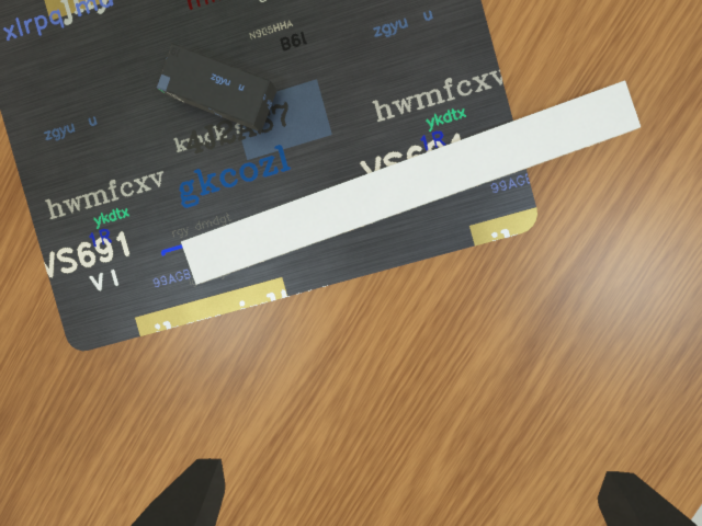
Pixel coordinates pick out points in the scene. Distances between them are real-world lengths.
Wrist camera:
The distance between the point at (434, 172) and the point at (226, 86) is 11.2 centimetres.
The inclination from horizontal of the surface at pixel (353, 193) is 0 deg.
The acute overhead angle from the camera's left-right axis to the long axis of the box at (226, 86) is 22 deg.
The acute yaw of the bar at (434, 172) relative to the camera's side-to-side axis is 19 deg.
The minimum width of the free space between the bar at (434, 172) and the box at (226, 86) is 4.1 centimetres.
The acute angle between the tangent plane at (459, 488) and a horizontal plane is 0 deg.
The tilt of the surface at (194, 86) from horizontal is 0 deg.
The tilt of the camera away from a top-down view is 5 deg.
